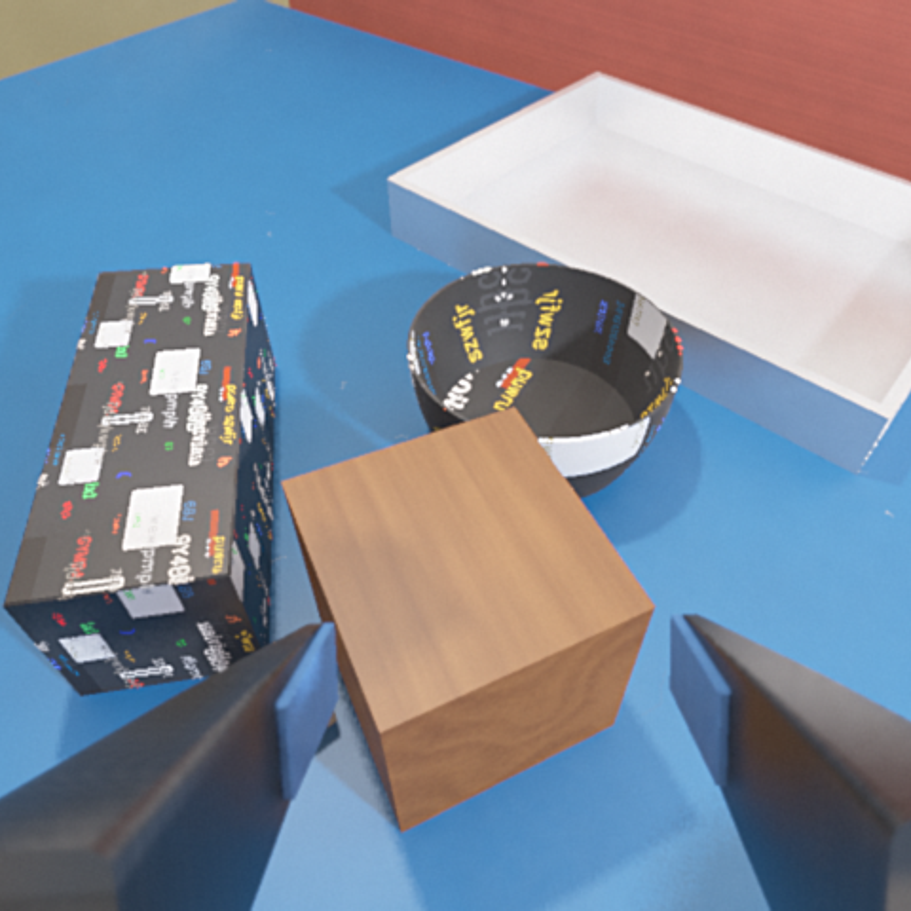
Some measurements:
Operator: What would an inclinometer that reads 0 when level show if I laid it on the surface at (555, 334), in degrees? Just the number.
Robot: 72
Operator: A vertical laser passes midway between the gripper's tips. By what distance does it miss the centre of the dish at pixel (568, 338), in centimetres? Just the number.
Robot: 18.0
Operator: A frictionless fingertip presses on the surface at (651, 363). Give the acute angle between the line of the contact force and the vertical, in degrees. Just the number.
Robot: 79
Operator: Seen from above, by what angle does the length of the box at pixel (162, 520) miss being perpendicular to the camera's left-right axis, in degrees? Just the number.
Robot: 7
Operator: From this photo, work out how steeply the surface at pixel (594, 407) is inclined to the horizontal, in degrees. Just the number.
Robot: 0
